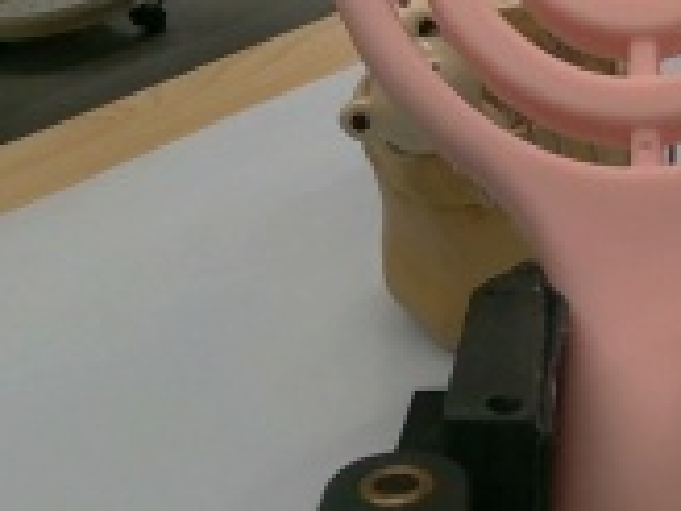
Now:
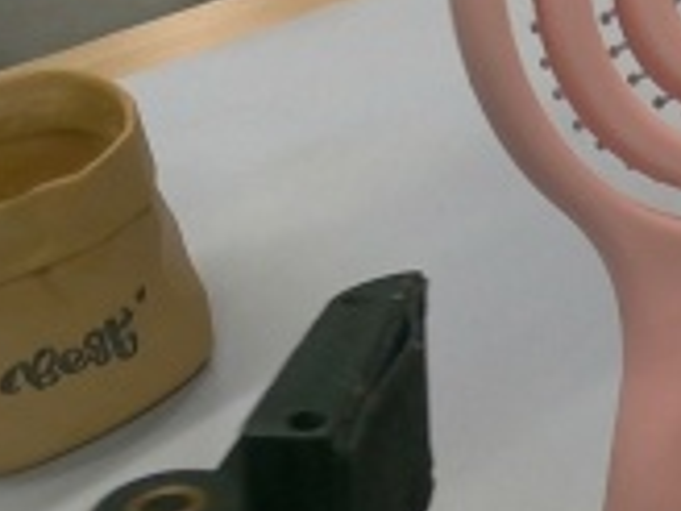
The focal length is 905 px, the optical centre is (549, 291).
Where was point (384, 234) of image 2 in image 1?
out of view
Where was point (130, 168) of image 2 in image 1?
hidden
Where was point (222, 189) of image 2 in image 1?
hidden
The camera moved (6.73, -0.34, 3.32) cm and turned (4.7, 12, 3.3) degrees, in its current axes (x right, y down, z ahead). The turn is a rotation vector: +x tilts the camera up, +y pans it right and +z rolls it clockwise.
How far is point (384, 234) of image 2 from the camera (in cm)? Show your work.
In image 1: out of view, so can't triangulate
Estimated depth ≈ 31.2 cm
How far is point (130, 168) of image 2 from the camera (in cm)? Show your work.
In image 1: hidden, so can't triangulate
Estimated depth ≈ 21.9 cm
